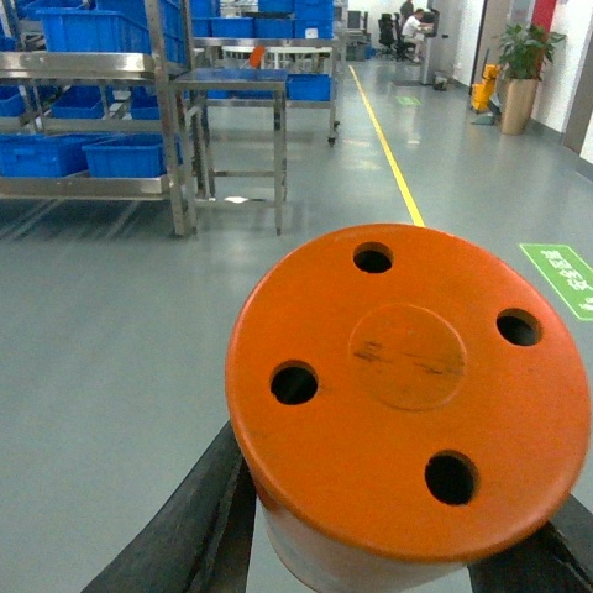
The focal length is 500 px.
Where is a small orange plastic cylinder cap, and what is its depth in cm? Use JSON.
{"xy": [408, 383], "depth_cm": 6.3}
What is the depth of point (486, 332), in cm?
6.5
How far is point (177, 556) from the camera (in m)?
0.064
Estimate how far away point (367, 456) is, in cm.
6.3
